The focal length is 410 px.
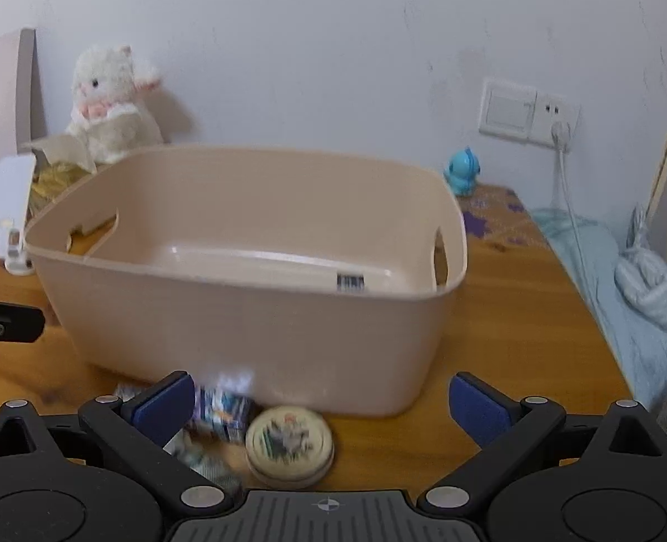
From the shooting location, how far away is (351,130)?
0.633 m

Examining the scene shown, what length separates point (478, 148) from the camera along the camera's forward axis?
2.070 ft

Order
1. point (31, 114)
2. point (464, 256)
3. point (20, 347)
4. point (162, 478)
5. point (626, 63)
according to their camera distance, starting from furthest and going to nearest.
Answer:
point (31, 114) > point (626, 63) > point (20, 347) > point (464, 256) > point (162, 478)

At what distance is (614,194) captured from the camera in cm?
64.2

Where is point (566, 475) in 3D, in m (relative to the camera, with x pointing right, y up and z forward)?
(0.040, -0.035, 0.057)

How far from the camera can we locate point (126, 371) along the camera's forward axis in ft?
0.894

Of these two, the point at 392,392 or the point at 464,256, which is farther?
the point at 392,392

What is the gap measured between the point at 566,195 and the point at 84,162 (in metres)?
0.762

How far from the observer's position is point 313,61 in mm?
575

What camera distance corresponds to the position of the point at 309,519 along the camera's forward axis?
52mm

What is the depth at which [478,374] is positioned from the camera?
1.031 feet

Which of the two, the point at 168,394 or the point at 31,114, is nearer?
the point at 168,394

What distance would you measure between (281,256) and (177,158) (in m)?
0.145

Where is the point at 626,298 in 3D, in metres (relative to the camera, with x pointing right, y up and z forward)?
(0.443, -0.038, 0.516)

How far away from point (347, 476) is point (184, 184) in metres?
0.309

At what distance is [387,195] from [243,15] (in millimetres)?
401

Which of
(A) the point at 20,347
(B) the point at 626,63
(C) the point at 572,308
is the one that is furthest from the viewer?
(B) the point at 626,63

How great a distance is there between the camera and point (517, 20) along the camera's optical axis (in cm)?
50.6

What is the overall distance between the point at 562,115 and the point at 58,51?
34.76 inches

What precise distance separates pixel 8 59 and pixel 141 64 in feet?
1.030

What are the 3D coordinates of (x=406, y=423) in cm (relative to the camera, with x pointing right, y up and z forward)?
(5.1, -10.6, 27.4)

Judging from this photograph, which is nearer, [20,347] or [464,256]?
[464,256]

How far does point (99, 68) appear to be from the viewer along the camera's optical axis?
48.6 centimetres
